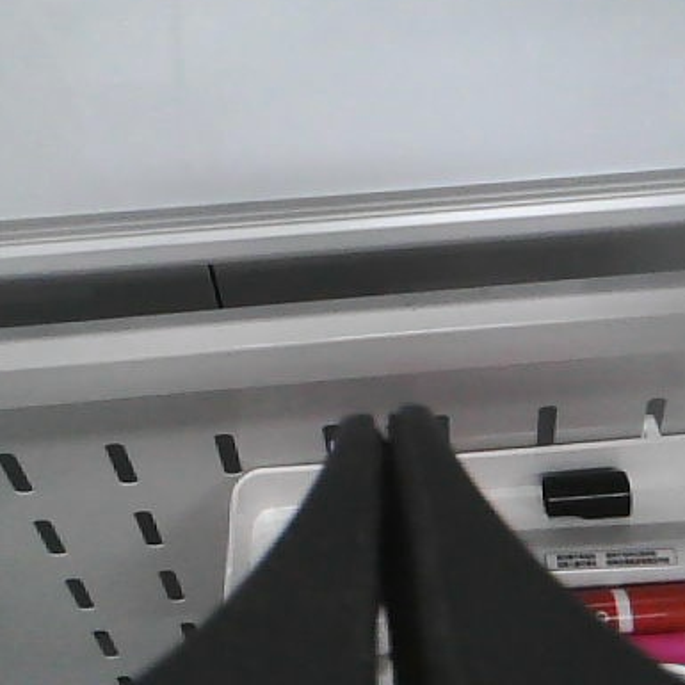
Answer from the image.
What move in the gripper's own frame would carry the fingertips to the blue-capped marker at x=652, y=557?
right 9.8 cm, down 15.2 cm, forward 16.1 cm
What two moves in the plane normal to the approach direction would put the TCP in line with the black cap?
right 7.7 cm, down 13.7 cm
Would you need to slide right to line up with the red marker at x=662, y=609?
yes
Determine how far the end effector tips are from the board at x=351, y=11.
16.1 cm
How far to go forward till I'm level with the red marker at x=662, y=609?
14.6 cm
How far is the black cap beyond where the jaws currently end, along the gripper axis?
17.9 cm
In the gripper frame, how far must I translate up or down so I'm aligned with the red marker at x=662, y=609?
down 16.2 cm
